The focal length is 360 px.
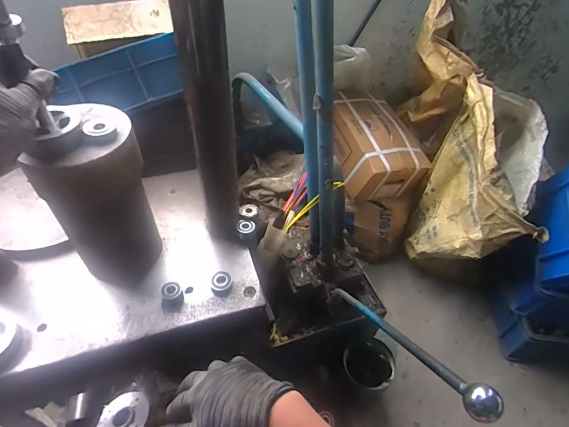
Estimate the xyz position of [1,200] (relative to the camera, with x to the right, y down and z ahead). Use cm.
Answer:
(-56.6, -2.7, 71.4)

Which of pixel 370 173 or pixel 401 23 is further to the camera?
pixel 401 23

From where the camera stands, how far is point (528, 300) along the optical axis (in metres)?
0.884

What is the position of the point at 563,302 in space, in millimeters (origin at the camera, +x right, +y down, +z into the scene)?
(738, 235, 944)

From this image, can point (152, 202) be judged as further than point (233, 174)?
Yes

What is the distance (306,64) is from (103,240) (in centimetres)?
41.7

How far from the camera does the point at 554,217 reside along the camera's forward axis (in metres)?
0.855

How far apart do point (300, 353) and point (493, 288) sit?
0.622 m

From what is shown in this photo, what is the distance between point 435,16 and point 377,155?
0.378 meters

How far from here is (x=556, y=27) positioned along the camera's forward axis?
1.468 meters

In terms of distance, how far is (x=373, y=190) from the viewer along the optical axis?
1.086 meters

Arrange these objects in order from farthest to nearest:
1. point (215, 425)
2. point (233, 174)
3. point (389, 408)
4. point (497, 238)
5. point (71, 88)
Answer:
point (389, 408)
point (497, 238)
point (71, 88)
point (233, 174)
point (215, 425)

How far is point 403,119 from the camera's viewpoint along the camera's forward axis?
1250 millimetres

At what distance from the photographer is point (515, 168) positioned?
92.3 cm

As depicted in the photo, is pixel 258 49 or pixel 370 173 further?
pixel 258 49

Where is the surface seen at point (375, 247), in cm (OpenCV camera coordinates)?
(30.4, 11.5, 119.9)

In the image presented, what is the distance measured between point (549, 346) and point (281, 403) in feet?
3.610

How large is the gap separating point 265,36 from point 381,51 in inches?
16.98

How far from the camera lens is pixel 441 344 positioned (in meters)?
1.077

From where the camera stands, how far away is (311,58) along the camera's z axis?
52.0 cm

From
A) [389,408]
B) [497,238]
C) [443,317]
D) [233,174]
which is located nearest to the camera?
[233,174]

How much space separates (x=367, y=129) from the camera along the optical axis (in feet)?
3.611

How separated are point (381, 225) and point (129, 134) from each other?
0.857 metres
